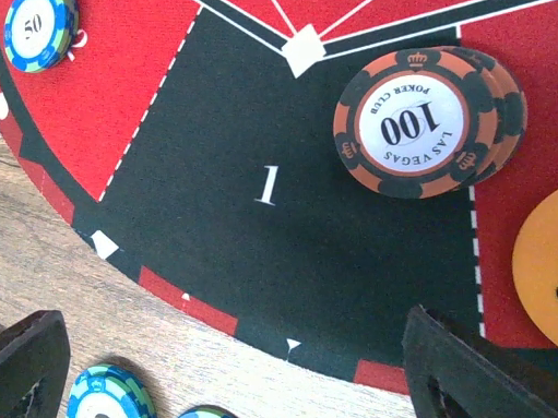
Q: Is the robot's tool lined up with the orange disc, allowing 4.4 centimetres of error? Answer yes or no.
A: no
